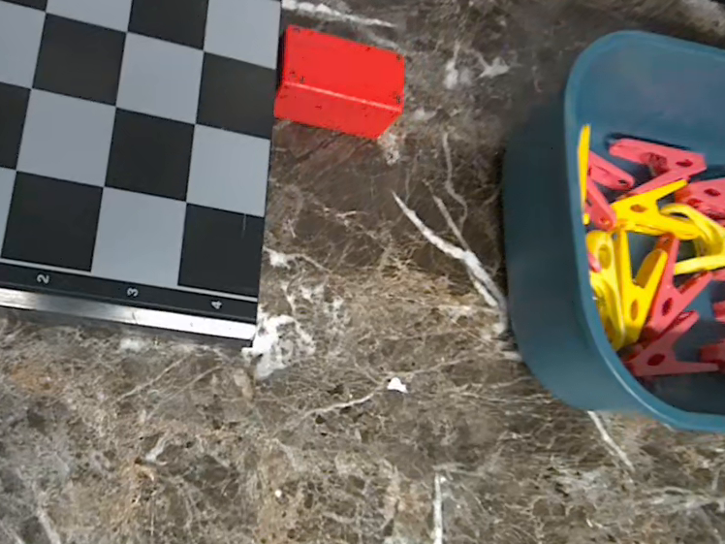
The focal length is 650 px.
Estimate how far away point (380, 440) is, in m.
0.286
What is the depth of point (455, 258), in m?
0.321
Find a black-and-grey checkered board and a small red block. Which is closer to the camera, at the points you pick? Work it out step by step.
Black-and-grey checkered board: at (90, 165), depth: about 24.8 cm
Small red block: at (342, 80), depth: about 29.0 cm
Comparison: 24.8 < 29.0
Closer: black-and-grey checkered board
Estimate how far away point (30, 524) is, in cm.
23.9
